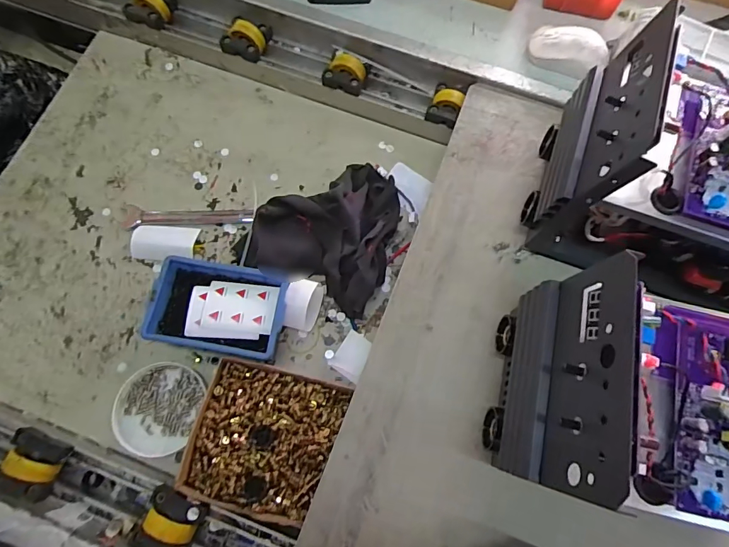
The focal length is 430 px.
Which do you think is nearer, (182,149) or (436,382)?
(436,382)

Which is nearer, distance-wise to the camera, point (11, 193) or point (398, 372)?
point (398, 372)

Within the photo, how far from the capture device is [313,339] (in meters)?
0.519

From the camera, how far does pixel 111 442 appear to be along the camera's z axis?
18.18 inches

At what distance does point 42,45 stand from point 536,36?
0.794m

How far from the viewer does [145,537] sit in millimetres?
394

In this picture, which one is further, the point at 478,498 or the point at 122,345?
the point at 122,345

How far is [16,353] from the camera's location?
0.490m

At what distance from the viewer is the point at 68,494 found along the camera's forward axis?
425 mm

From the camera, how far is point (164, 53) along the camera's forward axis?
62.5 centimetres

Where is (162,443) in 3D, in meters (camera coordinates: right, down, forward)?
(-0.217, 0.183, 0.462)

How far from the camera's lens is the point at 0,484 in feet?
1.335

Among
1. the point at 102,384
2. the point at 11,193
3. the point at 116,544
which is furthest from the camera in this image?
the point at 11,193

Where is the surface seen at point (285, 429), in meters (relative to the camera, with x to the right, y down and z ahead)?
(-0.081, 0.161, 0.444)

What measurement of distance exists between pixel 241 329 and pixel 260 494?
0.552 feet

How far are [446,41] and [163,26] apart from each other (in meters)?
0.391

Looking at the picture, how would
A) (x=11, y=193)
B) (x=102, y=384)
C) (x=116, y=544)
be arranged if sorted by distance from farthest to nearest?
(x=11, y=193), (x=102, y=384), (x=116, y=544)

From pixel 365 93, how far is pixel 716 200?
0.415 meters

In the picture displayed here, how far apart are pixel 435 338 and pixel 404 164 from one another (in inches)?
10.16

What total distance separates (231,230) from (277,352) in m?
0.172

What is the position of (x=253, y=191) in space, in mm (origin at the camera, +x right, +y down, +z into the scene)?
(-147, -109, 571)

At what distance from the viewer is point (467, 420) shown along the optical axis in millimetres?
424

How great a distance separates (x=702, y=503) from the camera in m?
0.270
